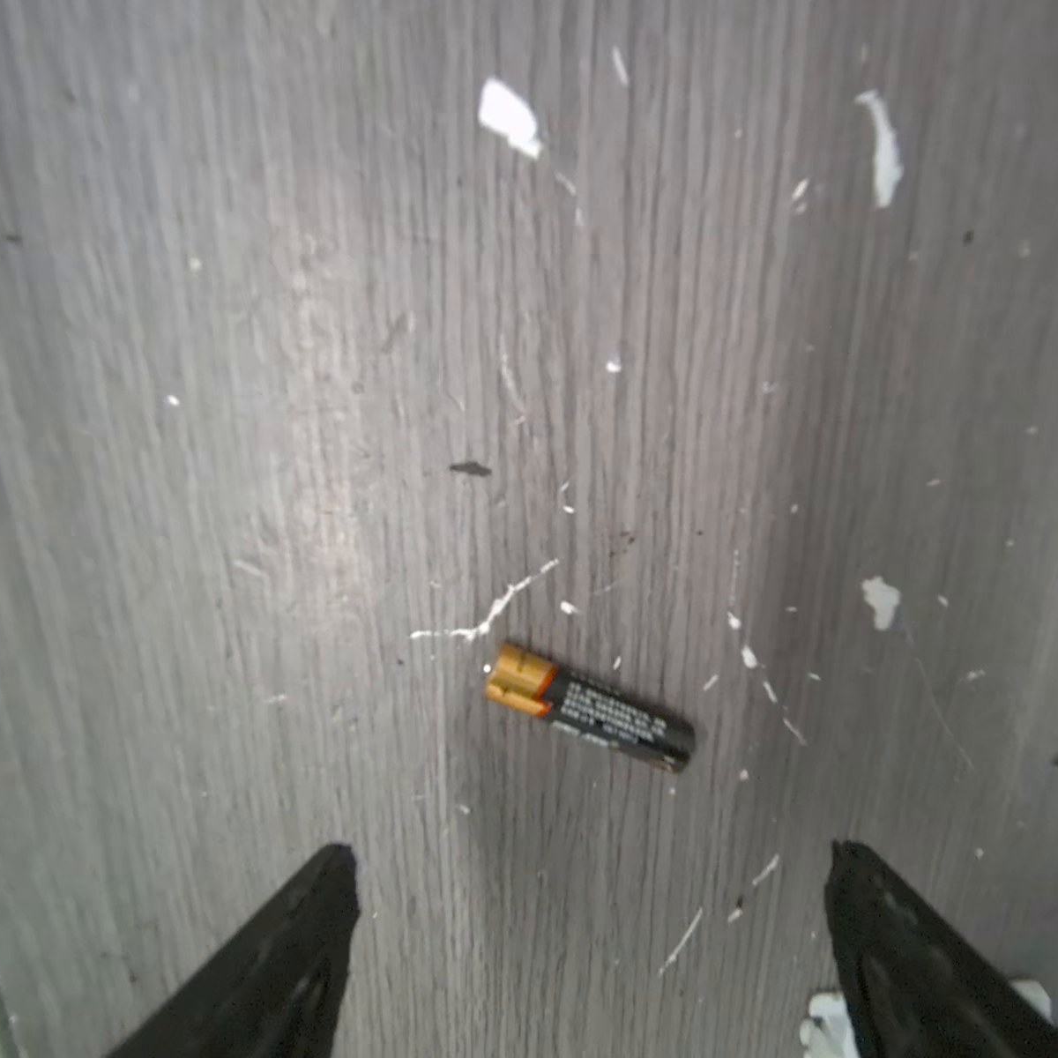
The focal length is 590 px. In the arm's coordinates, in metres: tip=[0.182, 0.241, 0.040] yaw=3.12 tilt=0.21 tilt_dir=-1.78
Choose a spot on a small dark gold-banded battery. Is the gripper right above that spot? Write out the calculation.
Small dark gold-banded battery: at (539, 689)
Going straight down, the gripper lands at: (585, 744)
Offset right in the picture ≈ -0.008 m
Offset up in the picture ≈ 0.018 m
Picture right, in the arm's axes = (cos(yaw), sin(yaw)) = (cos(3.12), sin(3.12)) = (-1.000, 0.022)
Picture up, in the arm's axes = (-sin(yaw), cos(yaw)) = (-0.022, -1.000)
Move = offset right × picture right + offset up × picture up = -0.008 × (-1.000, 0.022) + 0.018 × (-0.022, -1.000) = (0.008, -0.018) m
Goal = tip + move = (0.182, 0.241) + (0.008, -0.018) = (0.190, 0.223) m
Distance to move = √(0.008² + (-0.018)²) = 0.01970 m
Lined up (within 0.02 m)? 0.01970 < 0.02, so yes
